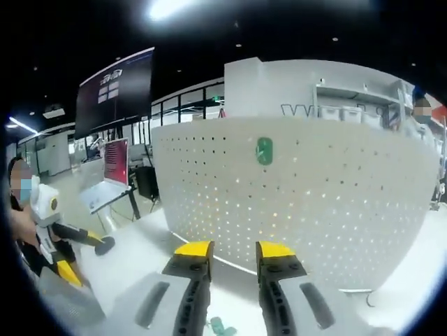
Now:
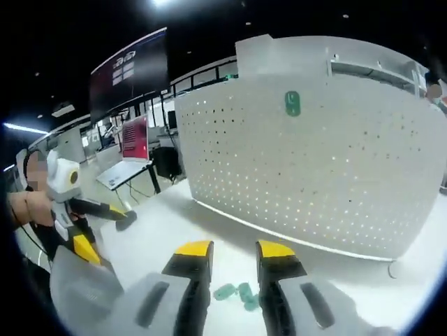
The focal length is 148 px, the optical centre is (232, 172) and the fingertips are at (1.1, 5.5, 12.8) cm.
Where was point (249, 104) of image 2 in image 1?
[225, 145]
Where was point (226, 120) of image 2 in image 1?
[202, 156]
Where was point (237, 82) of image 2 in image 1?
[214, 122]
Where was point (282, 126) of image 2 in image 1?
[256, 166]
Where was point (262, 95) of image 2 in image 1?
[235, 139]
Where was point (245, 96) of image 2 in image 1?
[221, 137]
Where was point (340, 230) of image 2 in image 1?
[316, 263]
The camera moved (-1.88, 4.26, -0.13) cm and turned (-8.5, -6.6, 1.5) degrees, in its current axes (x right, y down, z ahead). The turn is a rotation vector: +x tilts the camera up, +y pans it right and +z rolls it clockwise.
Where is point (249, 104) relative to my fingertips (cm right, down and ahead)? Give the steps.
Same point in image 1: (225, 145)
Lens distortion: too large to triangulate
Depth by eye ~ 26.4 cm
Right of the camera ~ 3.3 cm
Down from the camera ~ -13.0 cm
From the fingertips = (right, down, depth) - fingertips = (3.3, -13.0, 26.4) - (1.1, 5.5, 12.8) = (2.2, -18.5, 13.6) cm
Between the fingers? no
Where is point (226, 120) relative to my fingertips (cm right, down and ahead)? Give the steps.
Same point in image 1: (202, 156)
Lens distortion: too large to triangulate
Depth by eye ~ 31.0 cm
Right of the camera ~ -1.3 cm
Down from the camera ~ -11.4 cm
From the fingertips = (right, down, depth) - fingertips = (-1.3, -11.4, 31.0) - (1.1, 5.5, 12.8) = (-2.4, -16.9, 18.2) cm
Between the fingers? no
